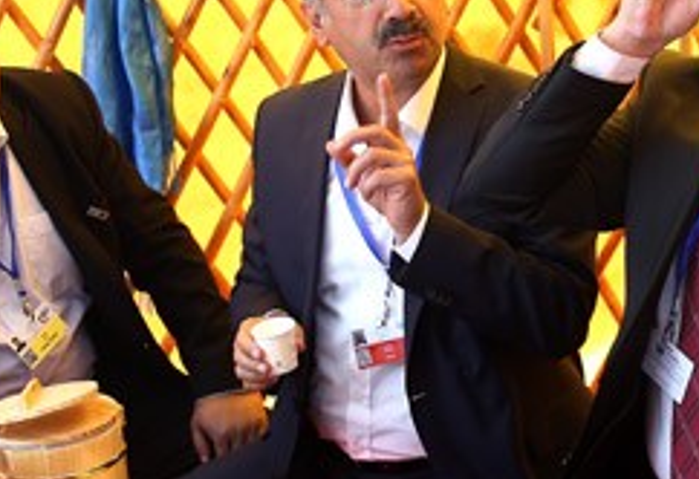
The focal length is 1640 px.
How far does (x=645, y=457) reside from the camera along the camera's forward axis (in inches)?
80.8

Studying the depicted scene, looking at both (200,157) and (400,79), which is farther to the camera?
(200,157)

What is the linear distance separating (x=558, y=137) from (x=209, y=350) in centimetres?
80

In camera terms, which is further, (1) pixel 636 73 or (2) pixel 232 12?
(2) pixel 232 12

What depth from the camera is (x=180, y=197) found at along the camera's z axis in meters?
3.81

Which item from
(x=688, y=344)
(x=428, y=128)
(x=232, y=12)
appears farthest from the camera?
(x=232, y=12)

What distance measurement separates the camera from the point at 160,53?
3.29m

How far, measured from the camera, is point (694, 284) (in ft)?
6.27

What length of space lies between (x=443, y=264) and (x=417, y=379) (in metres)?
0.27

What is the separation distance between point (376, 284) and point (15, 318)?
0.54 meters

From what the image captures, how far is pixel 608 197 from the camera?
208 centimetres

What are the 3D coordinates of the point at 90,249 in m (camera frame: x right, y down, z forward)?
(-0.38, 0.02, 2.49)

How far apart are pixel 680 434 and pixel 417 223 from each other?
0.40 m

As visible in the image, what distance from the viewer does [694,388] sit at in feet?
6.19

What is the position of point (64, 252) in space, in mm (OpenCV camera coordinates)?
(-420, 20, 2505)

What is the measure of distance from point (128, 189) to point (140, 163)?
71cm

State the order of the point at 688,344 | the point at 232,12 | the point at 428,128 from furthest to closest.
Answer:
1. the point at 232,12
2. the point at 428,128
3. the point at 688,344

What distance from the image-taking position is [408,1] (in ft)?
7.40

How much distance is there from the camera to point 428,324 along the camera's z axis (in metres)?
2.19

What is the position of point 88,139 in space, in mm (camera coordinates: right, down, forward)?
(-397, -152, 2583)

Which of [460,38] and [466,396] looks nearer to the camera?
[466,396]

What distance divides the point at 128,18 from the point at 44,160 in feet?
2.58

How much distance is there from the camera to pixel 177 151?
3.60 m
